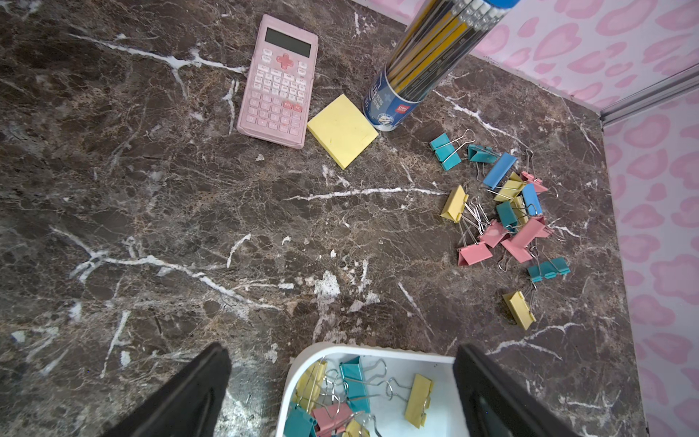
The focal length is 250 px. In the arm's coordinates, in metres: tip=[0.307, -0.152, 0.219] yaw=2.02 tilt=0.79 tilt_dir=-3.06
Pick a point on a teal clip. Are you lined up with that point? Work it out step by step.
Teal clip: at (297, 422)
Spot straight below the gripper: (280, 309)
Error right in the picture ≈ 0.019 m
Error up in the picture ≈ -0.097 m
Picture right, in the arm's axes = (cos(yaw), sin(yaw)) = (cos(2.02), sin(2.02)) = (-0.434, 0.901)
Picture up, in the arm's axes = (-sin(yaw), cos(yaw)) = (-0.901, -0.434)
Move = error right × picture right + error up × picture up = 0.019 × (-0.434, 0.901) + (-0.097) × (-0.901, -0.434) = (0.079, 0.059) m
New position = tip + move = (0.307, -0.152) + (0.079, 0.059) = (0.386, -0.093) m
Length of the move = √(0.079² + 0.059²) = 0.099 m
Lined up (within 0.02 m)? 0.099 ≥ 0.02, so no
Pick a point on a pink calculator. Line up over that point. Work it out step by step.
Pink calculator: at (273, 117)
Spot straight below the gripper: (280, 309)
Error right in the picture ≈ -0.024 m
Error up in the picture ≈ 0.215 m
Picture right, in the arm's axes = (cos(yaw), sin(yaw)) = (cos(2.02), sin(2.02)) = (-0.434, 0.901)
Picture up, in the arm's axes = (-sin(yaw), cos(yaw)) = (-0.901, -0.434)
Move = error right × picture right + error up × picture up = -0.024 × (-0.434, 0.901) + 0.215 × (-0.901, -0.434) = (-0.183, -0.115) m
New position = tip + move = (0.307, -0.152) + (-0.183, -0.115) = (0.124, -0.267) m
Length of the move = √((-0.183)² + (-0.115)²) = 0.216 m
Lined up before moving (within 0.02 m)? 0.216 ≥ 0.02, so no
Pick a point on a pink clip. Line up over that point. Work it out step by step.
Pink clip: at (472, 254)
Spot straight below the gripper: (280, 309)
Error right in the picture ≈ 0.276 m
Error up in the picture ≈ 0.068 m
Picture right, in the arm's axes = (cos(yaw), sin(yaw)) = (cos(2.02), sin(2.02)) = (-0.434, 0.901)
Picture up, in the arm's axes = (-sin(yaw), cos(yaw)) = (-0.901, -0.434)
Move = error right × picture right + error up × picture up = 0.276 × (-0.434, 0.901) + 0.068 × (-0.901, -0.434) = (-0.181, 0.219) m
New position = tip + move = (0.307, -0.152) + (-0.181, 0.219) = (0.126, 0.067) m
Length of the move = √((-0.181)² + 0.219²) = 0.284 m
Lined up before moving (within 0.02 m)? 0.284 ≥ 0.02, so no
